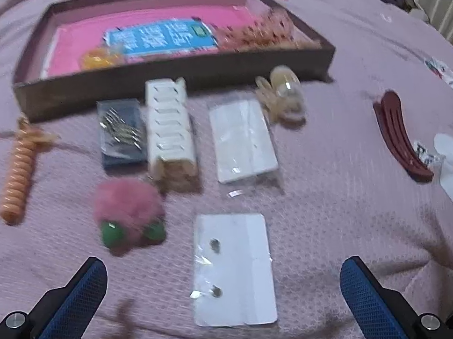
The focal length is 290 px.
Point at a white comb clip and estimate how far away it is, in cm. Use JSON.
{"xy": [171, 155], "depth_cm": 16.2}
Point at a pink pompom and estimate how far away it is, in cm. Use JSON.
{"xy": [127, 201], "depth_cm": 14.4}
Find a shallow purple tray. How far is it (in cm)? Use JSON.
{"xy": [54, 96], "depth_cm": 19.1}
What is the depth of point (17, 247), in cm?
14.2
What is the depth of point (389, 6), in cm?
59.1
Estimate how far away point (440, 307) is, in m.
0.173
